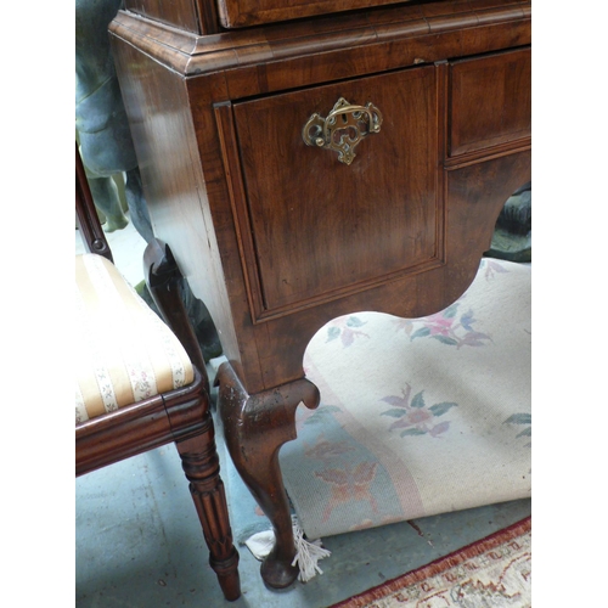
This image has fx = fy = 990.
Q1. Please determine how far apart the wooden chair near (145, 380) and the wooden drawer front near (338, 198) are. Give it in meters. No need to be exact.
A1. 0.4 metres

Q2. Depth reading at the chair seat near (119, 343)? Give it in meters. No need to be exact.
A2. 1.5 metres

